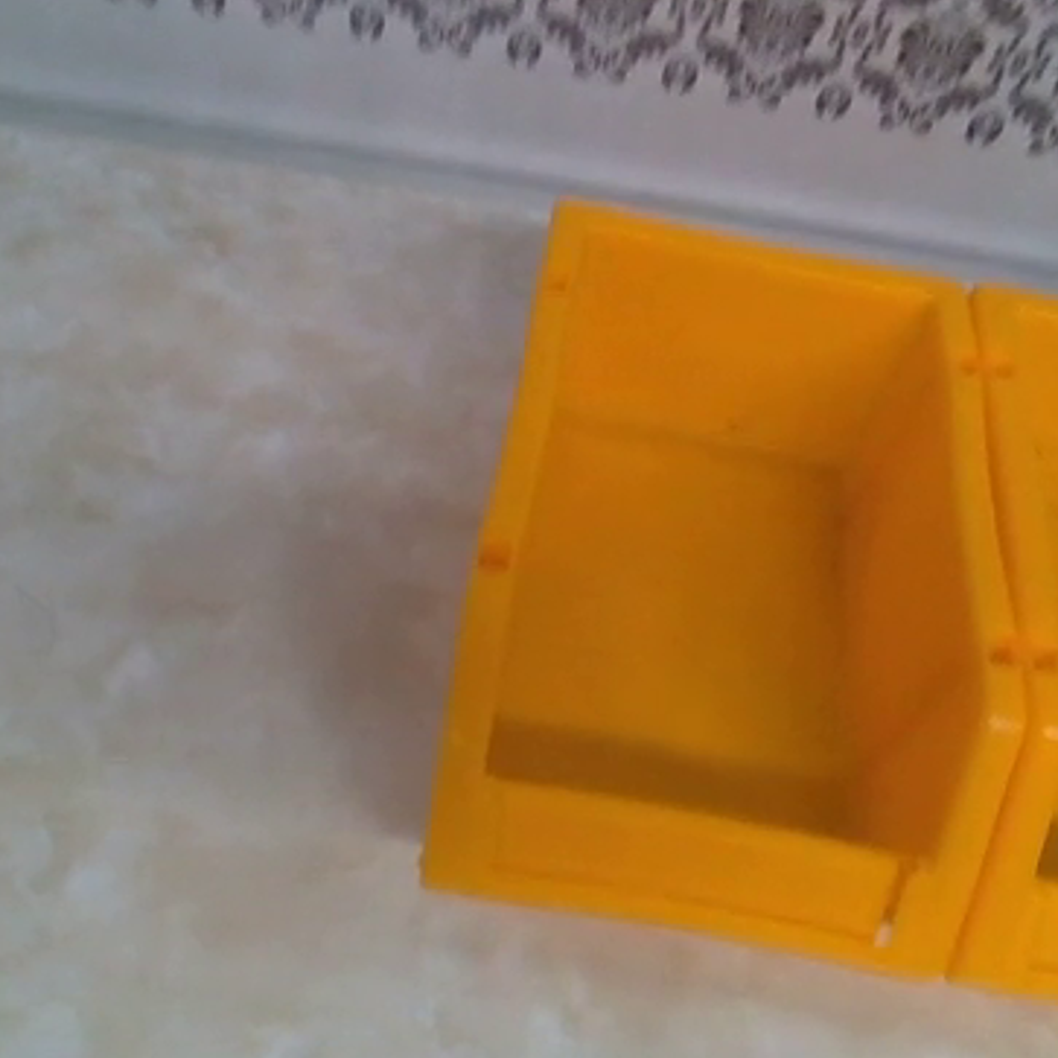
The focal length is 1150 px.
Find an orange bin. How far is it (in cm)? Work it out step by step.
Location: (735, 721)
Edges: (697, 927), (817, 259)
Size in the image = sqrt((817 - 697)**2 + (927 - 259)**2) = 679 px
Physical size ~ 18.2 cm
Depth = focal length * physical size / size in the image = 1150 * 18.2 / 679 = 30.8 cm
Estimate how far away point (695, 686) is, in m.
0.325
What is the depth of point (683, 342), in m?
0.346
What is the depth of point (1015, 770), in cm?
24.3
